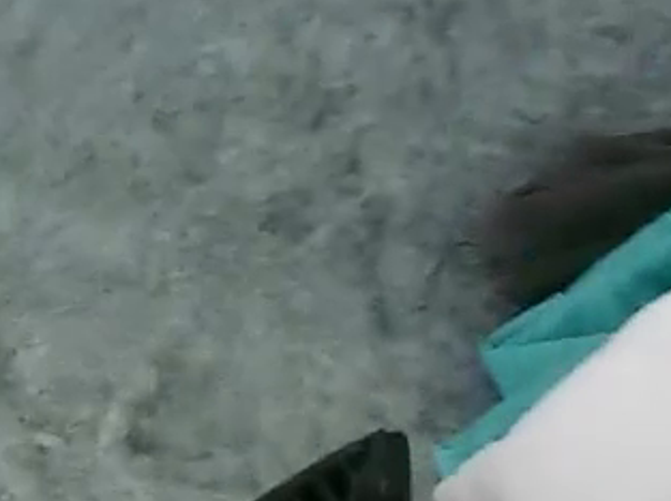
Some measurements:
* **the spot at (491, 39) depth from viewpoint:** 19.8 centimeters
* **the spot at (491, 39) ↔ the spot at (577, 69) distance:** 1.9 centimeters
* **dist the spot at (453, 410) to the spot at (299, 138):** 6.2 centimeters
